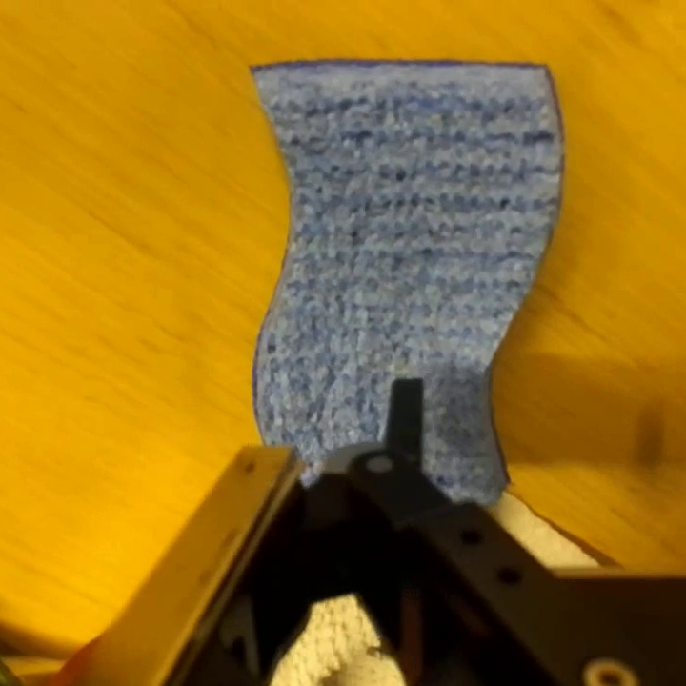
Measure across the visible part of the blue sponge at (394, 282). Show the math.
Real span ~ 6.1 cm
Edges: (278, 282), (531, 282)
Span in pixels = 531 - 278 = 253 px
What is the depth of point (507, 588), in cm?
8.6
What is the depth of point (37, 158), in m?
0.173
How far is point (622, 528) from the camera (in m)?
0.232
